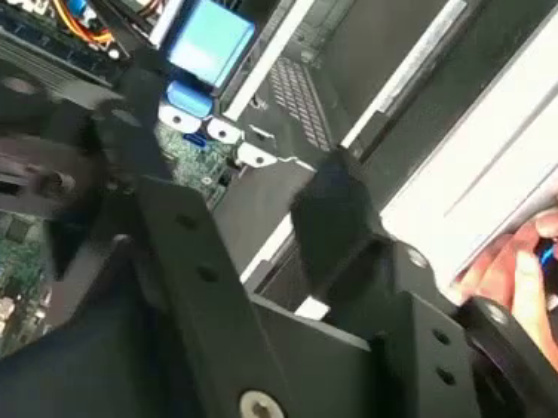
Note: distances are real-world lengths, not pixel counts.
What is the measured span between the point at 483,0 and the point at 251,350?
0.159 meters

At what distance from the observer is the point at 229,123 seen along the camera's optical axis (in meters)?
0.219

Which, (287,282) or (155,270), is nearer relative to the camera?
(155,270)

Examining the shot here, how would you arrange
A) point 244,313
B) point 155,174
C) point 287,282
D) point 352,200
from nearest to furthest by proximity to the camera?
point 244,313 < point 155,174 < point 352,200 < point 287,282

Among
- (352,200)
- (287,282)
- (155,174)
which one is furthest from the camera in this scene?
(287,282)

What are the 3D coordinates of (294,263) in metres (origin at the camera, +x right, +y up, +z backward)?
(0.006, -0.021, -0.239)

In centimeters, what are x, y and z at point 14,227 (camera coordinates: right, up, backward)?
(-18.8, -1.4, -40.2)

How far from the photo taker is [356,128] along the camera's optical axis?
0.215 metres

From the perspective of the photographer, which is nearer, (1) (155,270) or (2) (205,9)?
(1) (155,270)

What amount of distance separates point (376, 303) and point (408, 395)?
0.029 m

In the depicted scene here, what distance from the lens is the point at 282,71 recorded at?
12.61 inches

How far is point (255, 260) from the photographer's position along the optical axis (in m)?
0.244

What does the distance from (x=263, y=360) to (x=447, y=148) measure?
14.70 inches

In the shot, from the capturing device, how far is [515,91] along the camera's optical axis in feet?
1.312

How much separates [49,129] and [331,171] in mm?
70

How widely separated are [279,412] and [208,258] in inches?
0.92

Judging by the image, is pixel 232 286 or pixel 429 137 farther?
pixel 429 137

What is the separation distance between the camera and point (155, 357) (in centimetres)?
7.2

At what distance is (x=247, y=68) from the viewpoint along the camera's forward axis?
0.215 metres

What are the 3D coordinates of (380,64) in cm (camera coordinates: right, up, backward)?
(4.6, 6.6, -27.1)

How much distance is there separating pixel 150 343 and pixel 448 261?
431mm

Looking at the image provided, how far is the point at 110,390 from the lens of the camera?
0.066 m

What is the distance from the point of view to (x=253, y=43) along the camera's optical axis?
207mm
